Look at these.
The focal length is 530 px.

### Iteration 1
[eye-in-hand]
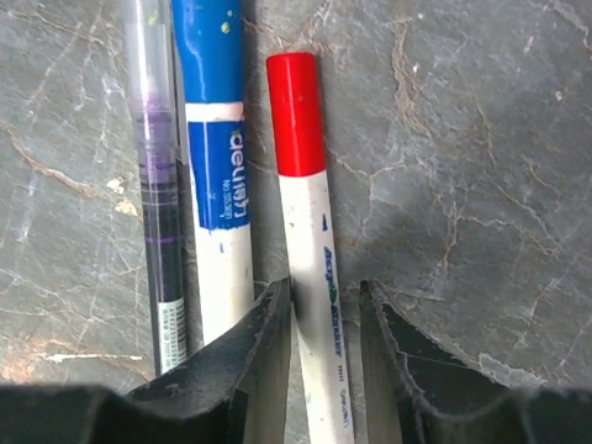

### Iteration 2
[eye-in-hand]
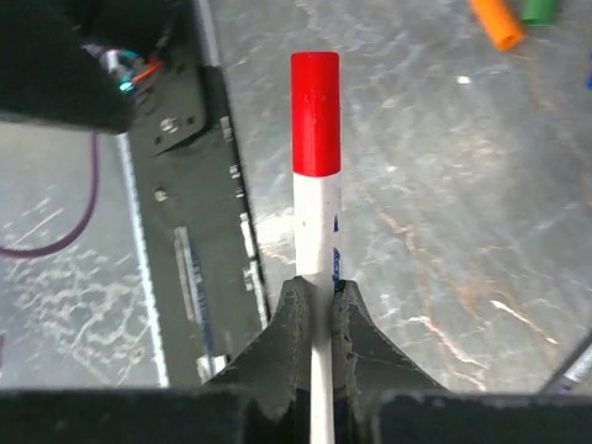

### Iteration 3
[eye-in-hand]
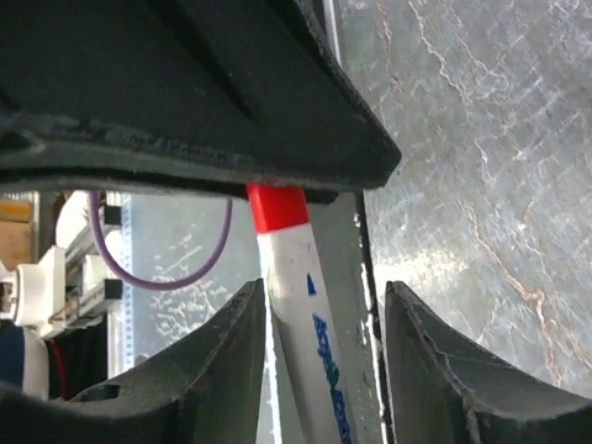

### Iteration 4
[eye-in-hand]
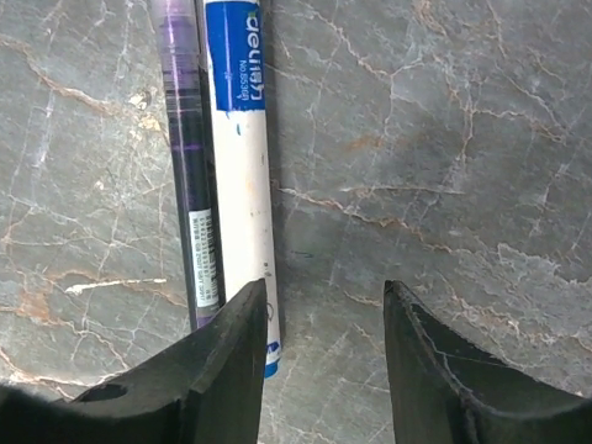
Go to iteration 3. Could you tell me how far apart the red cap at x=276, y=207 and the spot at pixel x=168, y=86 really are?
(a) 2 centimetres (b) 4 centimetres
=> b
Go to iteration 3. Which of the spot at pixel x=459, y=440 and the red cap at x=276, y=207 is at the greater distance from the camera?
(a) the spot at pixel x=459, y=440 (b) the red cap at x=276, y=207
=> b
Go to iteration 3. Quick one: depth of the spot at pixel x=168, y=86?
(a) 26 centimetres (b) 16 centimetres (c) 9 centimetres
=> c
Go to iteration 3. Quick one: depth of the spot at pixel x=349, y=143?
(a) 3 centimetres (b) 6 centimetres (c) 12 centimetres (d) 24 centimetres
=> c
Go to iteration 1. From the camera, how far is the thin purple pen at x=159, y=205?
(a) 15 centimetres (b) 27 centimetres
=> a
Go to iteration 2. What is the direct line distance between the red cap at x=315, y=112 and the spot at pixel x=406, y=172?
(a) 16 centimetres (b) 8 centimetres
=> a
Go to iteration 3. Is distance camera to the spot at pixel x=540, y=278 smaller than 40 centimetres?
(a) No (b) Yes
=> b
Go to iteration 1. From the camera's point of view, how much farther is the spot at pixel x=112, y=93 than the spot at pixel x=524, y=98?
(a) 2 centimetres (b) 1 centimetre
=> a
